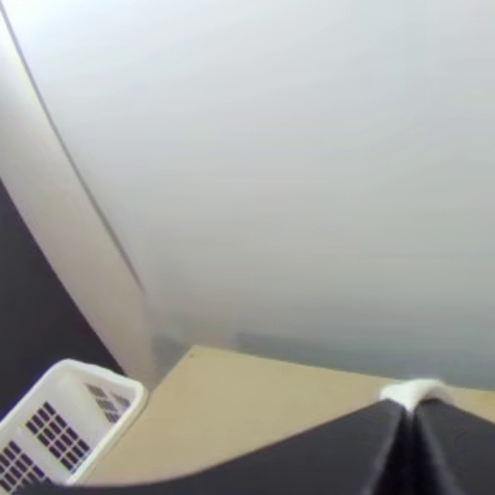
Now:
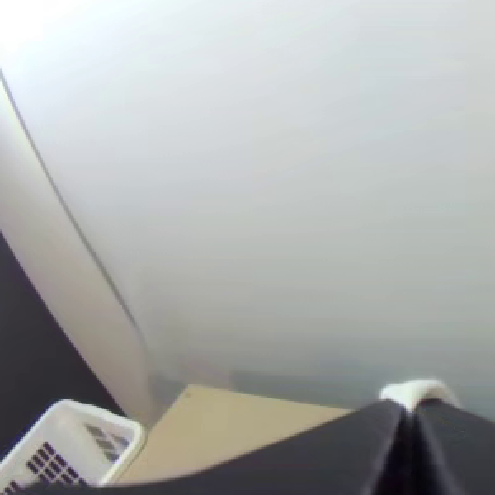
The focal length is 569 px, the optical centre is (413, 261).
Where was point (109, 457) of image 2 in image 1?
[110, 418]
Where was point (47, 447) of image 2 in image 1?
[46, 407]
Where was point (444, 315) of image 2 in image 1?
[454, 283]
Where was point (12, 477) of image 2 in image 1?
[11, 437]
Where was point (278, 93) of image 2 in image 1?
[293, 52]
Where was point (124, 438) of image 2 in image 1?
[125, 398]
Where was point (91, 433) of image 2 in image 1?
[92, 392]
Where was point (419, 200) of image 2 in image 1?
[434, 164]
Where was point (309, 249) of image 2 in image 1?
[319, 212]
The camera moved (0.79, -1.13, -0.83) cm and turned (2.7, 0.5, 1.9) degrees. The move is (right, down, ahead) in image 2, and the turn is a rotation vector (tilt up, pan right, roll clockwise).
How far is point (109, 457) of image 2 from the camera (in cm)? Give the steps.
In image 1: (110, 418)
Lens distortion: too large to triangulate
Estimated depth ~ 107.9 cm
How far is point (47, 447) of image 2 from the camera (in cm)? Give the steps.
In image 1: (46, 407)
Lens distortion: too large to triangulate
Estimated depth ~ 101.9 cm
